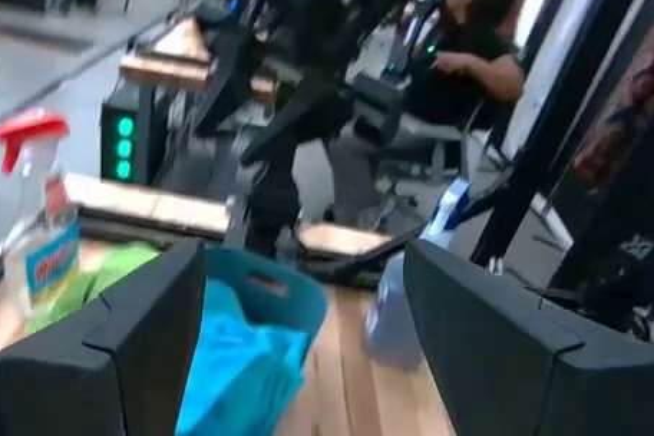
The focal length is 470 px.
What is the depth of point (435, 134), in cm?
222.5
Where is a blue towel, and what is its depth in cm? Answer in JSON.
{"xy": [244, 383], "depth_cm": 45.6}
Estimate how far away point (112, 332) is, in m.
0.063
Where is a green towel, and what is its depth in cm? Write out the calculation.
Position in the image: (116, 263)
Edges: (28, 324), (145, 245)
Apparent span = √((145 − 28)² + (324 − 245)²) = 141 px
Physical span ≈ 20.5 cm
Distance = focal length × physical span / apparent span = 470 × 20.5 / 141 = 68.3 cm
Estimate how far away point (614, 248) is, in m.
2.235
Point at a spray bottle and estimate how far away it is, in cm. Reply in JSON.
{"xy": [43, 240], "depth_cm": 58.3}
